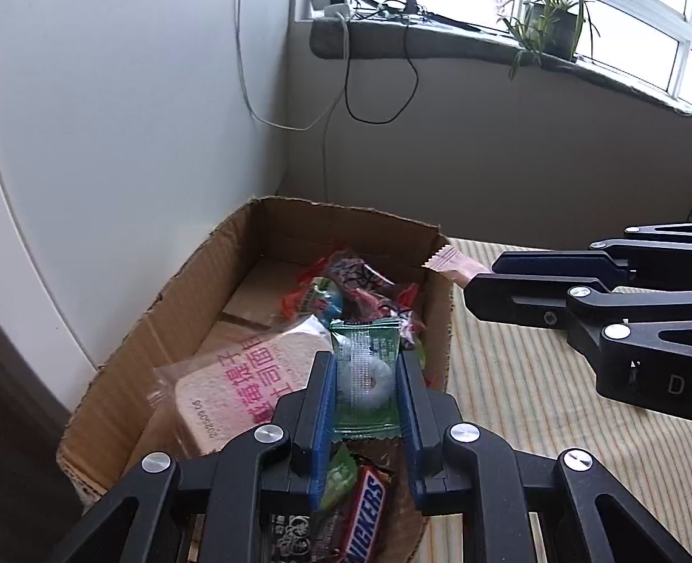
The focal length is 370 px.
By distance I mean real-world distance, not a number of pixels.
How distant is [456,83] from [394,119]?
0.455 ft

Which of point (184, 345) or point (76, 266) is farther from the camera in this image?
point (184, 345)

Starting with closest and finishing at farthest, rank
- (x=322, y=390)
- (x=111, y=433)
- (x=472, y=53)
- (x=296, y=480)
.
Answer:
(x=296, y=480)
(x=322, y=390)
(x=111, y=433)
(x=472, y=53)

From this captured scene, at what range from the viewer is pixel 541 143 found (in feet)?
2.12

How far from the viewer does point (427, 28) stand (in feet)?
1.80

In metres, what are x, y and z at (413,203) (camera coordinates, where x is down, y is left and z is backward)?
(-0.163, -0.140, -0.762)

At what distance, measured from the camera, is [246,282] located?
0.31m

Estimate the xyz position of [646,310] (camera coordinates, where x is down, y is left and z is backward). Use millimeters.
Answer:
(9, -81, -77)

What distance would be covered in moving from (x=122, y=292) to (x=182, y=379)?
9.4cm

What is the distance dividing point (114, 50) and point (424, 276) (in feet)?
0.95

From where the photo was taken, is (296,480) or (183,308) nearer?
(296,480)

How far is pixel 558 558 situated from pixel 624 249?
122 mm

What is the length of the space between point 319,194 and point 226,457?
729 mm

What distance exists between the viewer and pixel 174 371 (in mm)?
185

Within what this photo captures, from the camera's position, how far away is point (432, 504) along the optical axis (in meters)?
0.07

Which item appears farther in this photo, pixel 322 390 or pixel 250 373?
pixel 250 373

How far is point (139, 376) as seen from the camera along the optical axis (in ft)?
0.64

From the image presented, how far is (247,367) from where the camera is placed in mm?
195

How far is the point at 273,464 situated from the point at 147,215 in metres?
0.24

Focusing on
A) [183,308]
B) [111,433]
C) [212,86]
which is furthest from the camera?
[212,86]

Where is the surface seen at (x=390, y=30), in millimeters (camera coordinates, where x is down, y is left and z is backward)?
(-444, -75, -552)

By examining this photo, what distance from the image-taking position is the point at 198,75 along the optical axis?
0.957ft

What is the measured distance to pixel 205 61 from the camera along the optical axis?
29.7 cm
